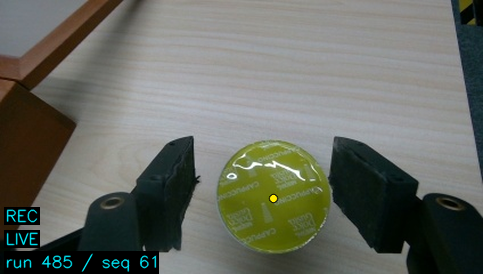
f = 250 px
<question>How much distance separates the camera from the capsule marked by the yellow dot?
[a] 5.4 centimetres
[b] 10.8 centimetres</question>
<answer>[b] 10.8 centimetres</answer>
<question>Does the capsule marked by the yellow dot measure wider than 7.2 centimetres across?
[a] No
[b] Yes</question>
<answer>[a] No</answer>
